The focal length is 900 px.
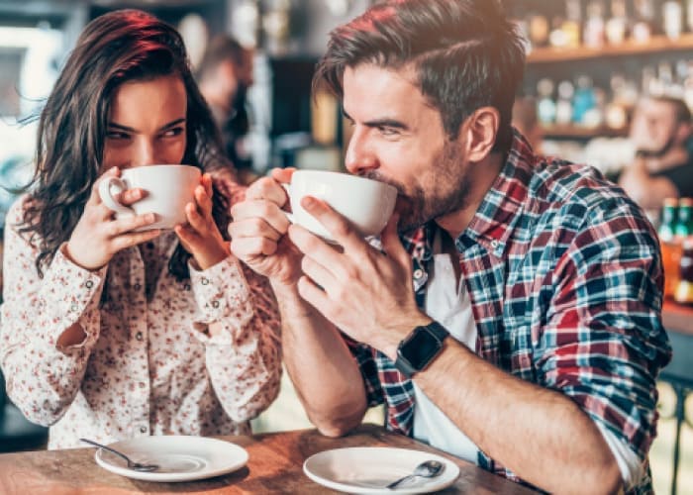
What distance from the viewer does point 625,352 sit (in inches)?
49.5

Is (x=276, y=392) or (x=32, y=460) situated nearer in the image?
(x=32, y=460)

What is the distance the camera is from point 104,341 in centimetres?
163

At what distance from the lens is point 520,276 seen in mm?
1509

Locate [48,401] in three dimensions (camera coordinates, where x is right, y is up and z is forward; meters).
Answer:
(-0.50, -0.26, 1.52)

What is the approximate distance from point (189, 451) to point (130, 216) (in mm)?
378

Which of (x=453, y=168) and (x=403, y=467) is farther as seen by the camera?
(x=453, y=168)

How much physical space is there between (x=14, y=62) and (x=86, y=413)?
25.5 ft

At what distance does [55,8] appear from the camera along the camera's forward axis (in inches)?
332

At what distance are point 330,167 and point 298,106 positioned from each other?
52 cm

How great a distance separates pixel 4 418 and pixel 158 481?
2.38 meters

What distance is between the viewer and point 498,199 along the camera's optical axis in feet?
5.13

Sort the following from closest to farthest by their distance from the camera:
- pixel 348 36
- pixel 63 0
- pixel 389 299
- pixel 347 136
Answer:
pixel 389 299, pixel 348 36, pixel 347 136, pixel 63 0

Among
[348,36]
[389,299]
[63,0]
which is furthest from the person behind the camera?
[63,0]

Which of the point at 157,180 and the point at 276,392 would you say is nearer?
the point at 157,180

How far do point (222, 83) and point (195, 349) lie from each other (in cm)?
349

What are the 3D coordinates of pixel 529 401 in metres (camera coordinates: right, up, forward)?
(0.25, -0.21, 1.21)

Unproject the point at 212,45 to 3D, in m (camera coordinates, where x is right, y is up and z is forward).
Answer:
(-0.78, 1.18, 5.24)

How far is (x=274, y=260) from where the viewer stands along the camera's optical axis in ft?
4.84

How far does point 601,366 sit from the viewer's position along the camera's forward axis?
4.13ft

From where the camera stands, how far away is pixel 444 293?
65.3 inches

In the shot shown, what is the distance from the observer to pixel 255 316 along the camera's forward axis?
1.64 m

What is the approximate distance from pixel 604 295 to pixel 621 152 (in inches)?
168
